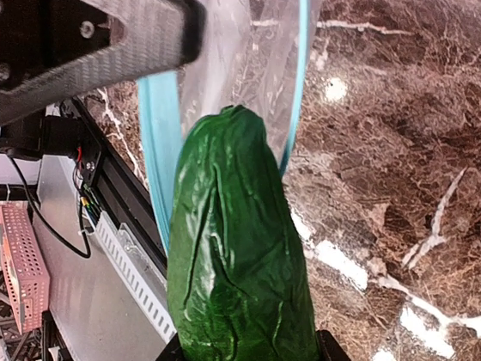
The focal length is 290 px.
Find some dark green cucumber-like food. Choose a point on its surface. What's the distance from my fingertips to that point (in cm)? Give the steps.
Where the fingertips would meet: at (255, 344), depth ≈ 9.4 cm
Dark green cucumber-like food: at (241, 309), depth ≈ 6.5 cm
Ahead = object depth - fingertip depth = 6.5 - 9.4 = -2.9 cm
Right of the fingertips ≈ -0.3 cm
Down from the fingertips ≈ -2.5 cm
Straight-line distance = √(ahead² + right² + down²) = √((-2.9)² + (-0.3)² + (-2.5)²) = 3.8 cm
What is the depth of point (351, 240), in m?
0.187
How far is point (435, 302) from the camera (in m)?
0.154
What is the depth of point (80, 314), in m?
0.439
